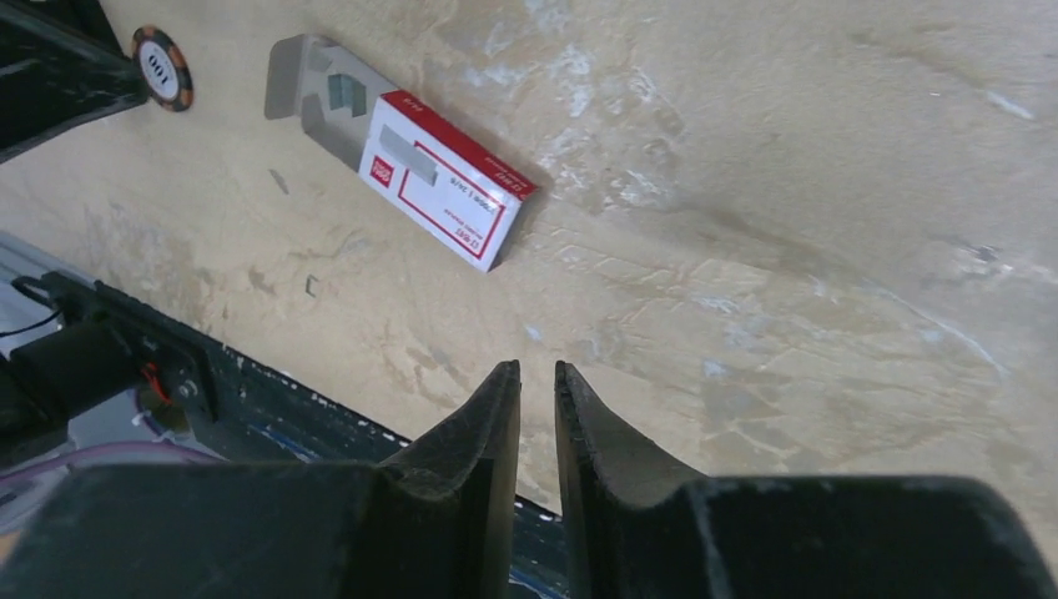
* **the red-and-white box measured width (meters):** 0.039
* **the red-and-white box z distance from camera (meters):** 0.201
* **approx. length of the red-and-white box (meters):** 0.067
